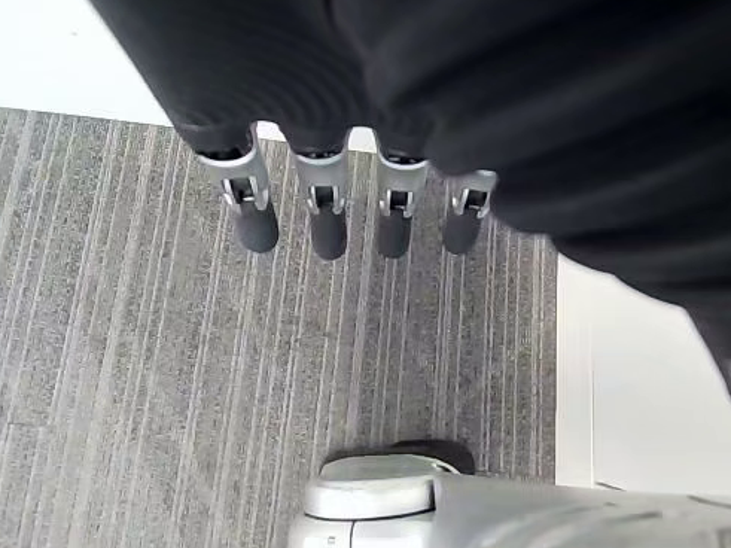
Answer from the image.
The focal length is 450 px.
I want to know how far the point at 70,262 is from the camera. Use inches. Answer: Its depth is about 23.5 inches.
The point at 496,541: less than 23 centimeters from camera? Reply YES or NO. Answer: YES
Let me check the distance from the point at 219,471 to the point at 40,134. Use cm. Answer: Just about 48.5 centimeters.
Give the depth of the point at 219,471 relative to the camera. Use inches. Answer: Estimated at 21.9 inches.
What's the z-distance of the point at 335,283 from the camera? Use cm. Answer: 58.8 centimeters or so.
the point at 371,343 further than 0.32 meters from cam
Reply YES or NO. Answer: YES
